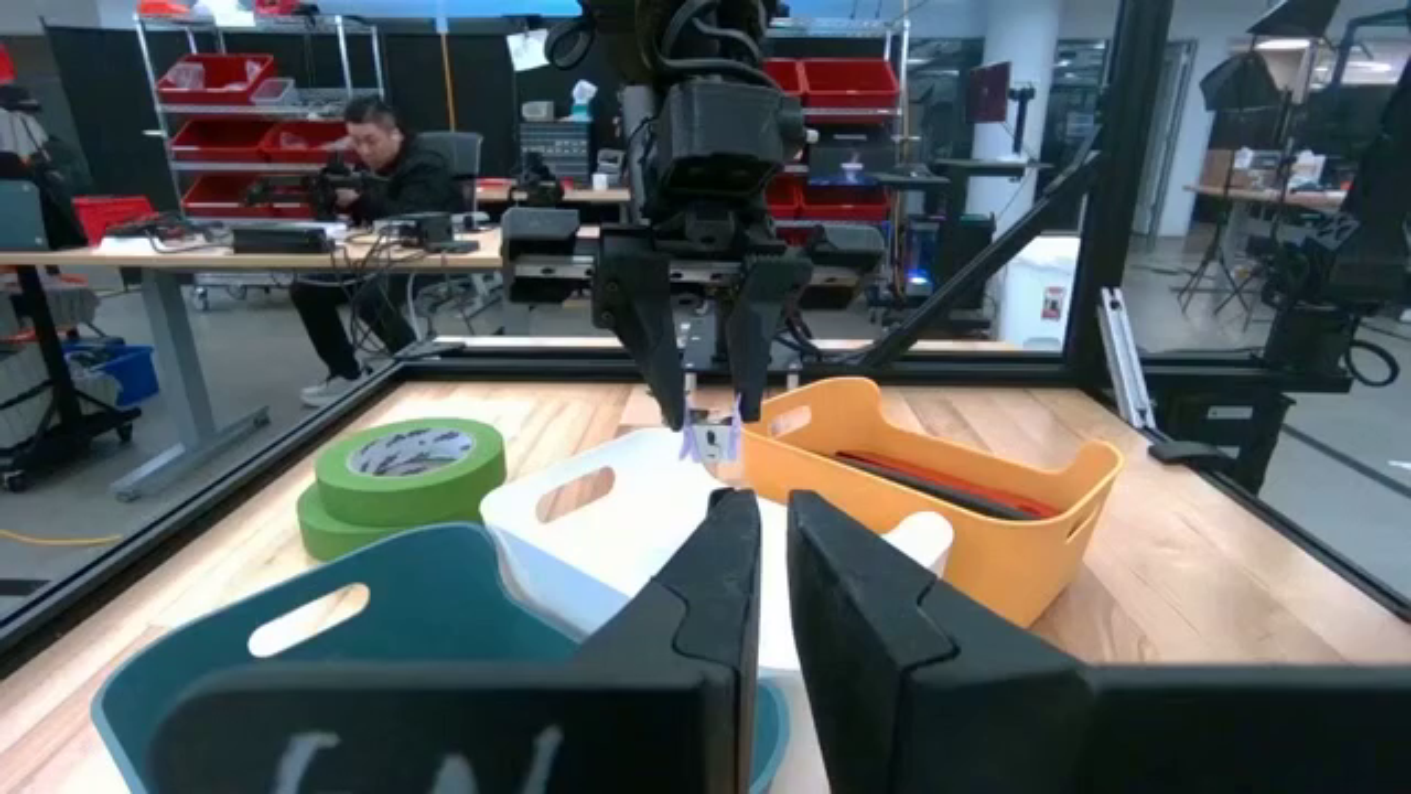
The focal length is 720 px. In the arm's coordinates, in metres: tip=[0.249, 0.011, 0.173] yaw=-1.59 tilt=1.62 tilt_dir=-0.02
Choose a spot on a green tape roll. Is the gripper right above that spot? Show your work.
Green tape roll: at (408, 475)
Spot straight below the gripper: below the image
Error right in the image ≈ -0.200 m
Error up in the image ≈ 0.313 m
Image right, in the arm's axes = (cos(yaw), sin(yaw)) = (cos(-1.59), sin(-1.59)) = (-0.019, -1.000)
Image up, in the arm's axes = (-sin(yaw), cos(yaw)) = (1.000, -0.019)
Move = error right * image right + error up * image up = -0.200 * (-0.019, -1.000) + 0.313 * (1.000, -0.019) = (0.317, 0.194) m
New position = tip + move = (0.249, 0.011) + (0.317, 0.194) = (0.566, 0.205) m
Distance to move = sqrt(0.317^2 + 0.194^2) = 0.372 m
Lined up (within 0.02 m)? 0.372 >= 0.02, so no
